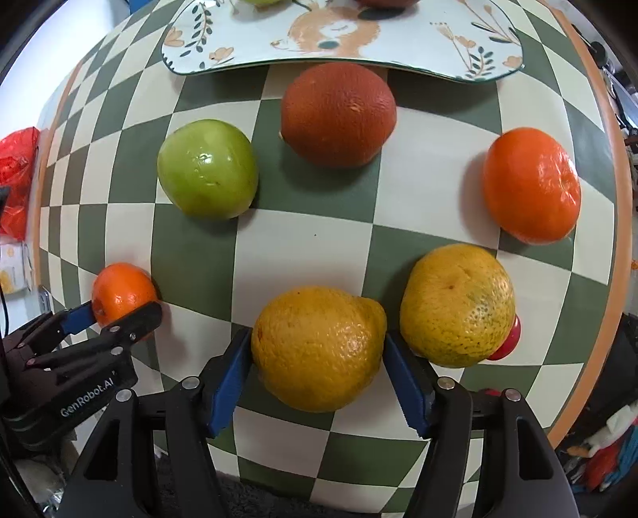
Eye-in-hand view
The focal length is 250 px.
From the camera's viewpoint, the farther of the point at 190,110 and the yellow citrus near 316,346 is the point at 190,110.
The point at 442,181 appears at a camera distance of 11.7 centimeters.
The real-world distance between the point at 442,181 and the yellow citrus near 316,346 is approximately 10.8 centimeters.
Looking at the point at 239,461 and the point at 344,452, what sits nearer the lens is the point at 344,452.
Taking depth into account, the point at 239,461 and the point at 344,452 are 11.0 centimeters apart.
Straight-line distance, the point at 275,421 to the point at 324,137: 18.5 centimeters.
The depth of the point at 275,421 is 16.0 centimeters.
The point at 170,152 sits 9.4 centimeters from the camera.
